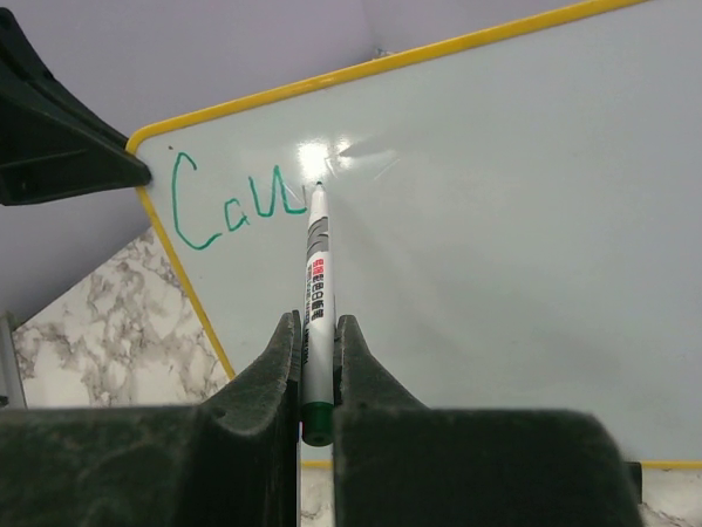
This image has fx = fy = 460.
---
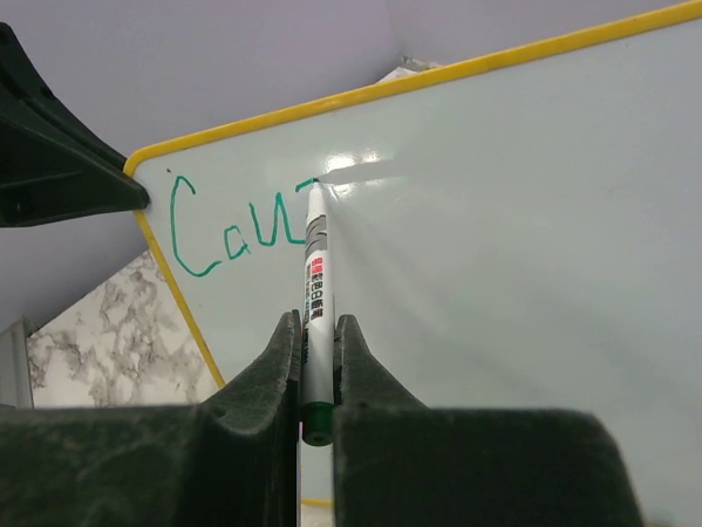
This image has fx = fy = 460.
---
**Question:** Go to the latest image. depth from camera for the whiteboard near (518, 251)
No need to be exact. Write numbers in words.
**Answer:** twenty-one centimetres

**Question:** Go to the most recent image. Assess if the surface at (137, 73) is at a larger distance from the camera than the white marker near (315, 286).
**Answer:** yes

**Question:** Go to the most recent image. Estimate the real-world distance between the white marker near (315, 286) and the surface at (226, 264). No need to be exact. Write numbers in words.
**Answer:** twelve centimetres

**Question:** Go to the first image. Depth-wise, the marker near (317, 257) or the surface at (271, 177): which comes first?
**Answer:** the marker near (317, 257)

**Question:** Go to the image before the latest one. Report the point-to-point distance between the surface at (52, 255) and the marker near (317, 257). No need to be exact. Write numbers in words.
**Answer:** sixty-five centimetres

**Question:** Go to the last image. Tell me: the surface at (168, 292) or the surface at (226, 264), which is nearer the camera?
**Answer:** the surface at (226, 264)

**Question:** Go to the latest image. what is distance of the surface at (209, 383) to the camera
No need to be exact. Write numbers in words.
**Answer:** forty-seven centimetres

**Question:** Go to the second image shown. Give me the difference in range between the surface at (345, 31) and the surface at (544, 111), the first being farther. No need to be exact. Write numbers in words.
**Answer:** fifty-five centimetres

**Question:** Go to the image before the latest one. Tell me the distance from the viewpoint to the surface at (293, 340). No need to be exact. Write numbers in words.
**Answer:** twelve centimetres

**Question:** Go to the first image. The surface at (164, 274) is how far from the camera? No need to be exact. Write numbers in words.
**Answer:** sixty centimetres

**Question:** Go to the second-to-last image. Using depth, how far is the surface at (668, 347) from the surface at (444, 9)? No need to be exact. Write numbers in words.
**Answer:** fifty-seven centimetres

